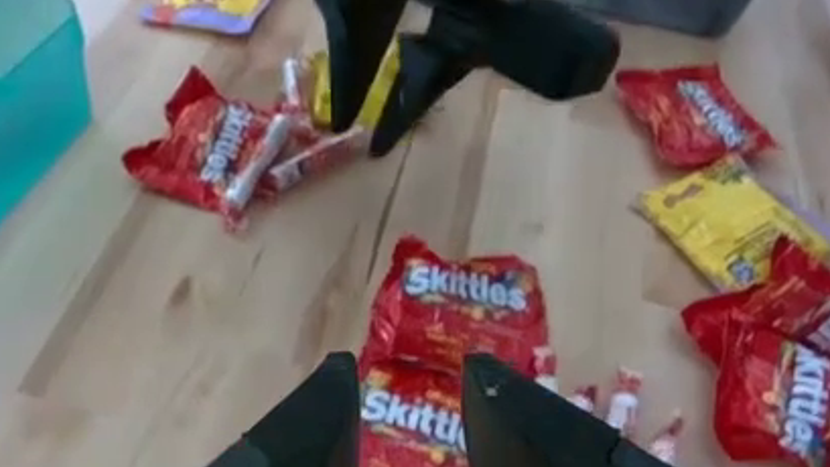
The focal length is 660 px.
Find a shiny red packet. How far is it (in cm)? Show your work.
Position in the image: (457, 309)
Edge pixels: (377, 294), (546, 327)
Span in pixels = √((546 - 377)² + (327 - 294)²) = 172 px
True span ≈ 7.9 cm
Depth = focal length × true span / span in pixels = 660 × 7.9 / 172 = 30.3 cm
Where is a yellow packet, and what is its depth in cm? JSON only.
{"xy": [715, 210], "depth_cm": 33.3}
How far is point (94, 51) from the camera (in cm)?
42.4
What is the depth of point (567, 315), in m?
0.31
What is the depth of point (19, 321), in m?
0.30
